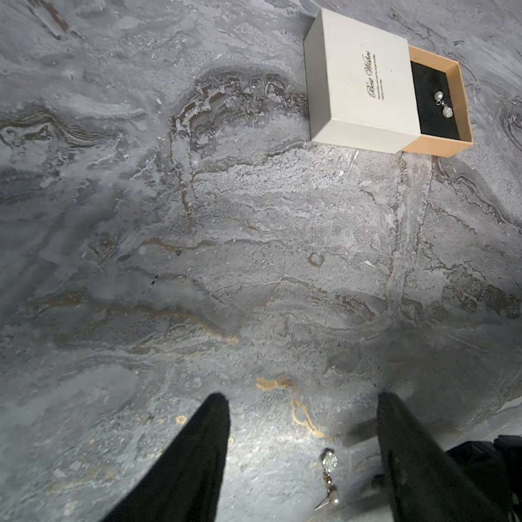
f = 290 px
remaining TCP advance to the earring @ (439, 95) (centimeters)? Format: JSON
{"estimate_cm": 26.5}

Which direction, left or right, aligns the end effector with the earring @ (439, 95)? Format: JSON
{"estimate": "right"}

